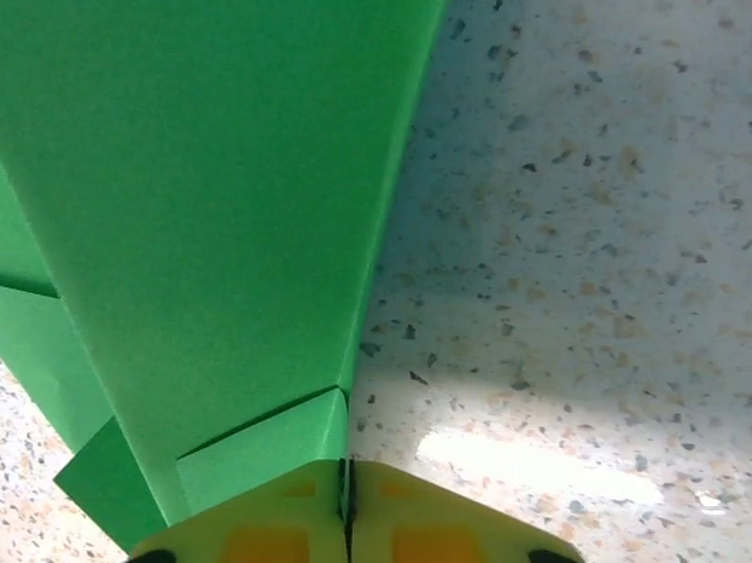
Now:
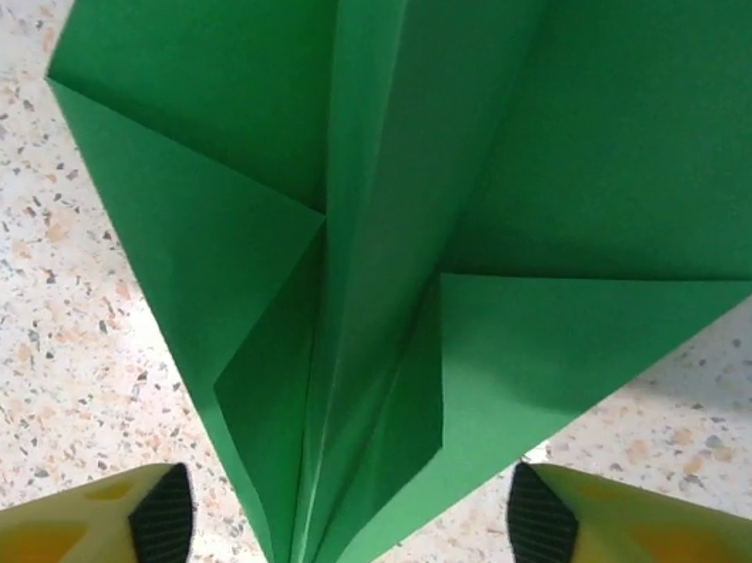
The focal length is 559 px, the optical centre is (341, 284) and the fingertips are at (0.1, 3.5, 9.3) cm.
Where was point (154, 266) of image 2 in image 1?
[45, 388]
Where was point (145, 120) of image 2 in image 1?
[11, 284]
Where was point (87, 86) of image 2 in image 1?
out of view
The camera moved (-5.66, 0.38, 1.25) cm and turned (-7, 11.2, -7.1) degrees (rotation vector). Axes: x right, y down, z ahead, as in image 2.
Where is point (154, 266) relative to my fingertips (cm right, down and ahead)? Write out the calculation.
Match in image 1: (45, 388)
Lens distortion: small
Without the rotation = (45, 388) rotated by (7, -11.2, 7.1) degrees = (-116, 279)
Disparity in x = -116 - 154 = -270 px
Pixels from centre = -116 - 341 = -457 px
Depth = (focal length · move right - pixels from centre · move ahead) / disparity = (559 · (-5.66) - (-457) · 1.25) / (-270) = (-3163.94 - (-571.25)) / (-270) = -2592.69 / (-270) = 9.6 cm
Right of the camera = (x - centre x) · depth / focal length = (154 - 341) · 9.6 / 559 = -3.2 cm
Down from the camera = (y - centre y) · depth / focal length = (266 - 284) · 9.6 / 559 = -0.3 cm
Offset = (right, down, depth) - fingertips = (-3.2, -0.3, 9.6) - (0.1, 3.5, 9.3) = (-3.3, -3.8, 0.3) cm
If I closed now, would that point be between the fingertips? no
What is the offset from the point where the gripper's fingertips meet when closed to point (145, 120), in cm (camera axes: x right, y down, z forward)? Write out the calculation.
Match in image 1: (11, 284)
Lens distortion: small
Without the rotation = (11, 284) rotated by (7, -11.2, 7.1) degrees = (-156, 154)
Disparity in x = -156 - 145 = -301 px
Pixels from centre = -156 - 341 = -497 px
Depth = (focal length · move right - pixels from centre · move ahead) / disparity = (559 · (-5.66) - (-497) · 1.25) / (-301) = (-3163.94 - (-621.25)) / (-301) = -2542.69 / (-301) = 8.4 cm
Right of the camera = (x - centre x) · depth / focal length = (145 - 341) · 8.4 / 559 = -2.9 cm
Down from the camera = (y - centre y) · depth / focal length = (120 - 284) · 8.4 / 559 = -2.5 cm
Offset = (right, down, depth) - fingertips = (-2.9, -2.5, 8.4) - (0.1, 3.5, 9.3) = (-3.0, -6.0, -0.9) cm
If I closed now, would that point be between the fingertips? no
